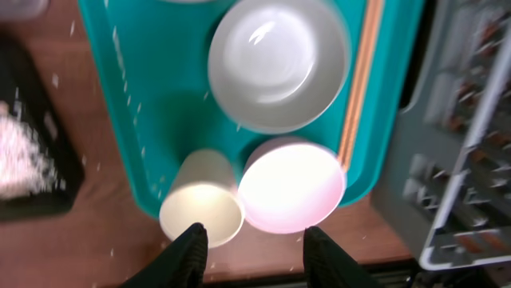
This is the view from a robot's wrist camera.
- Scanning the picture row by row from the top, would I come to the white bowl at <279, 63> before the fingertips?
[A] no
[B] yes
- B
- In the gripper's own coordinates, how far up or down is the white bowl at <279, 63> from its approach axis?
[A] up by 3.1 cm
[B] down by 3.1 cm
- A
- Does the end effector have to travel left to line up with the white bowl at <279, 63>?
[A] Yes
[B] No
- B
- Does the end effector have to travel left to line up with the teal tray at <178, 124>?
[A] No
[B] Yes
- B
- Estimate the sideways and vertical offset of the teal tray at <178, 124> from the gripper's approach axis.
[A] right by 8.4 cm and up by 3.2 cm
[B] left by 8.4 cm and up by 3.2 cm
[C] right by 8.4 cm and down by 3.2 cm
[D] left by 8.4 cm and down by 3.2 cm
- D
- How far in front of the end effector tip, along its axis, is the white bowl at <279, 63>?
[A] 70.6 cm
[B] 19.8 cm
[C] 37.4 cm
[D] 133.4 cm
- B
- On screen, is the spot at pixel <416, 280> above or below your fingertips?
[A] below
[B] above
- A
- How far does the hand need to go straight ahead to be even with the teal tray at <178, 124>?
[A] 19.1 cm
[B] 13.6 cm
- A
